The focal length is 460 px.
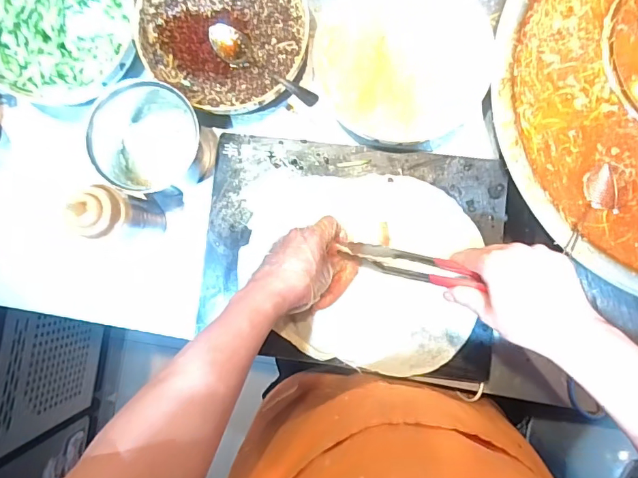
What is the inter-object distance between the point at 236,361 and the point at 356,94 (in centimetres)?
37.7

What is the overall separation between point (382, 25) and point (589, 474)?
0.908 m

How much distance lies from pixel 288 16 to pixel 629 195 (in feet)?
1.658

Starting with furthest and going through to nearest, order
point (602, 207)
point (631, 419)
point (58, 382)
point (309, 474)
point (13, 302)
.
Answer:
point (58, 382)
point (13, 302)
point (602, 207)
point (309, 474)
point (631, 419)

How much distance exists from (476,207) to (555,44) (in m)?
0.240

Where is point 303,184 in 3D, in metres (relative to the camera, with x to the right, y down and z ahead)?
(-0.021, -0.074, 0.633)

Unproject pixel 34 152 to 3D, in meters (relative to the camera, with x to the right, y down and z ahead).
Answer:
(-0.430, -0.131, 0.699)

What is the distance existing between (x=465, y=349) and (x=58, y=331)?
0.906 meters

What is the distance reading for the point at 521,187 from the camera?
591mm

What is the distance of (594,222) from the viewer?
0.601m

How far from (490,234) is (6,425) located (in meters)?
0.981

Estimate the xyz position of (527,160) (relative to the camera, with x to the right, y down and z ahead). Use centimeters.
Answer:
(27.0, -10.2, 59.7)

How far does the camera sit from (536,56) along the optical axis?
615mm

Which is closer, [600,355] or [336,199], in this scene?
[600,355]

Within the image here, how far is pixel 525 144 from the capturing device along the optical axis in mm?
605

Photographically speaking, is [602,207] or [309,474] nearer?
[309,474]

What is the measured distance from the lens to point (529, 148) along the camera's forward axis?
60.7cm

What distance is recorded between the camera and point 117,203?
0.515m

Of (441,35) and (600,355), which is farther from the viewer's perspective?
(441,35)

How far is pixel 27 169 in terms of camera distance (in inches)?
27.53

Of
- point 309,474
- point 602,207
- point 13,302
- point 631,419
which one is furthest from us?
point 13,302

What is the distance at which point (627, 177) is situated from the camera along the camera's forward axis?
0.601 m

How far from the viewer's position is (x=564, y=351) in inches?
14.80
